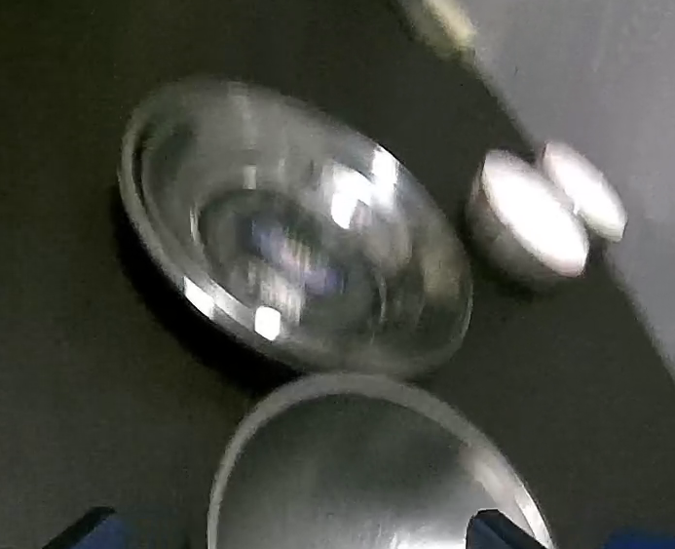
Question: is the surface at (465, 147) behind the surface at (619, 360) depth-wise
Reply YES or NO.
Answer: YES.

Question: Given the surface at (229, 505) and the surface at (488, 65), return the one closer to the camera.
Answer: The surface at (229, 505) is in front.

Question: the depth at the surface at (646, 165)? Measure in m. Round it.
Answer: The camera is 0.54 metres from the surface at (646, 165).

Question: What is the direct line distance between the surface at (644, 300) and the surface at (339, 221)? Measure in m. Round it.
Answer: Looks like 0.30 metres.

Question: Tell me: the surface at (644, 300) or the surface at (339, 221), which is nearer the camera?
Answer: The surface at (339, 221), I think.

